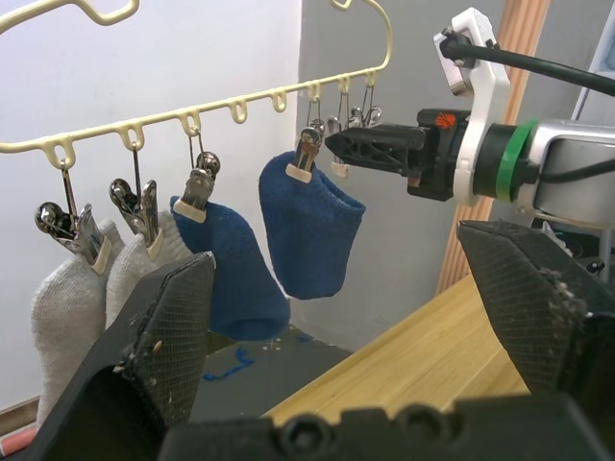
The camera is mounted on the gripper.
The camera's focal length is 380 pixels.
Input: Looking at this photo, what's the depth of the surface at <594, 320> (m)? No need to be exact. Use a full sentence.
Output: The surface at <594, 320> is at a depth of 0.06 m.
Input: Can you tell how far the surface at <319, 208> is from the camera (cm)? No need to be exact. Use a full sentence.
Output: The distance from the camera to the surface at <319, 208> is 33 cm.
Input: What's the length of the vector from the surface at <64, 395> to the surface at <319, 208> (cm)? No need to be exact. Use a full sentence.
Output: Going straight from the surface at <64, 395> to the surface at <319, 208> covers 28 cm.
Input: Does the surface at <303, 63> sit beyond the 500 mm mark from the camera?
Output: yep
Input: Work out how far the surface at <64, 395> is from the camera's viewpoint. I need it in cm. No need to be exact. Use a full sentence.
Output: The camera sees the surface at <64, 395> at a depth of 6 cm.
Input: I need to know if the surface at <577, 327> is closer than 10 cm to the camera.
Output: yep
